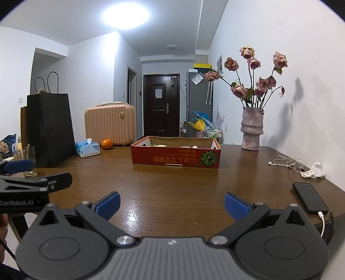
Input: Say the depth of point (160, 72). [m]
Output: 4.67 m
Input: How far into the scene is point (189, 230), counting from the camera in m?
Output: 0.26 m
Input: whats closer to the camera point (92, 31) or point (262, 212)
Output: point (262, 212)
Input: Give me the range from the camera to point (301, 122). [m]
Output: 0.59 m
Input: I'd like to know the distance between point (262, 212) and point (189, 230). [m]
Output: 0.22 m
